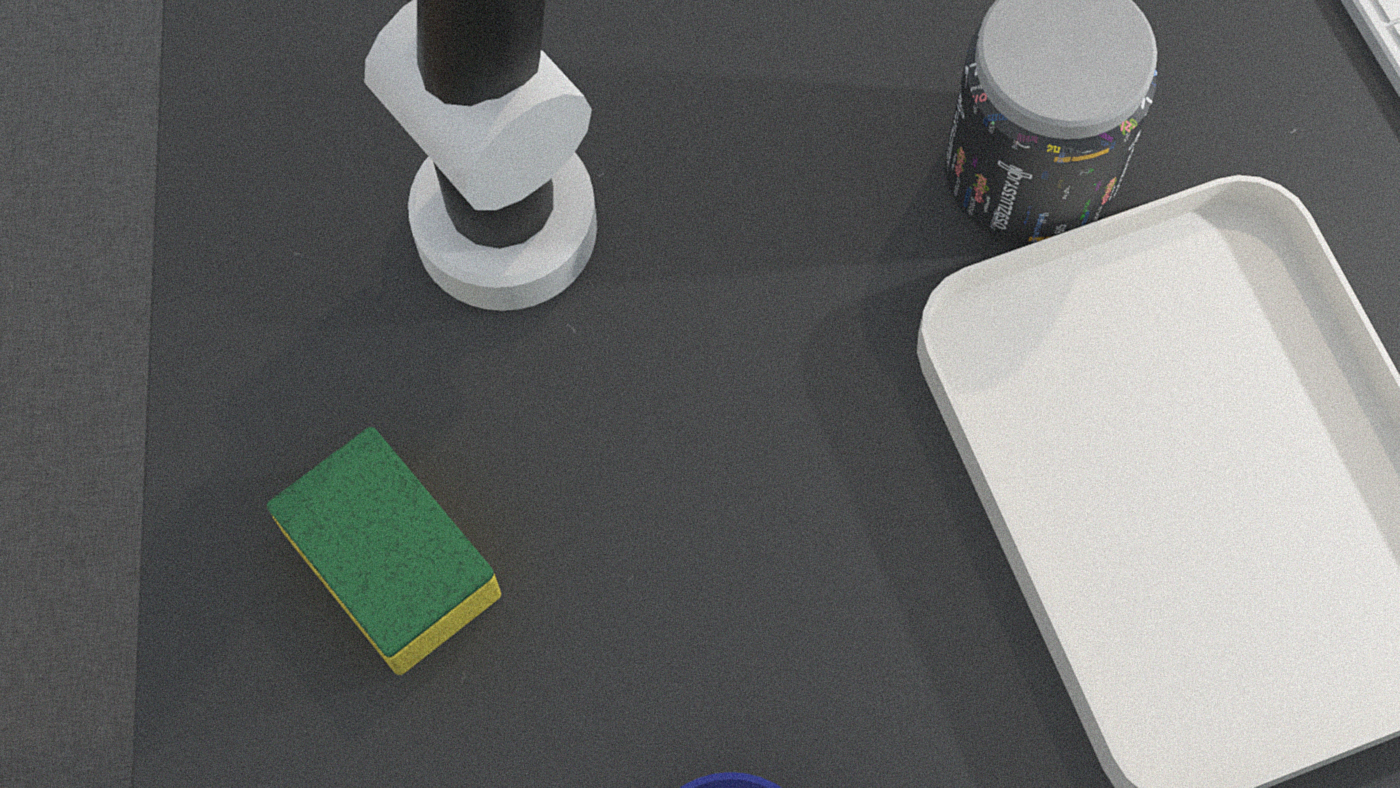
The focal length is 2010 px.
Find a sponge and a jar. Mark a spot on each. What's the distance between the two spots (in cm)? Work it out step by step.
Sponge: pixel (385, 550), depth ≈ 92.1 cm
Jar: pixel (1049, 114), depth ≈ 90.9 cm
Difference in the image plane ≈ 36.1 cm
Depth difference = 92.1 - 90.9 = 1.2 cm
Straight-line distance = √(difference in the image plane² + depth difference²) = √(36.1² + 1.2²) = 36.1 cm
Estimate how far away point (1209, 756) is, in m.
0.917
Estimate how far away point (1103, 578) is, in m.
0.949
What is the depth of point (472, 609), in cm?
93.4
